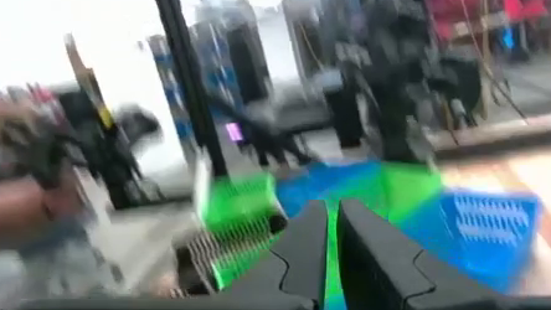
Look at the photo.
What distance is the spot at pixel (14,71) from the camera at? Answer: 285cm
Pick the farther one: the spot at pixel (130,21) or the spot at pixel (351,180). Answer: the spot at pixel (130,21)
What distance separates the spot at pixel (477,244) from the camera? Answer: 46cm
